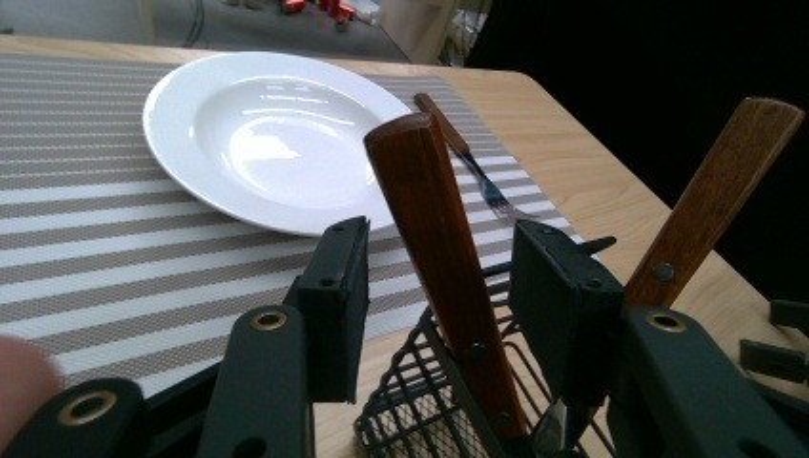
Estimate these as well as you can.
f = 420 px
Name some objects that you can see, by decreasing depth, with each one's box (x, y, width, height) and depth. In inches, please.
1. fork with wooden handle: [414, 94, 124, 124]; 15.0 in
2. white plate: [143, 52, 267, 183]; 12.9 in
3. striped placemat: [0, 55, 572, 340]; 9.0 in
4. wooden handled knife: [624, 97, 179, 212]; 5.0 in
5. fork with wooden handle: [364, 113, 163, 326]; 3.6 in

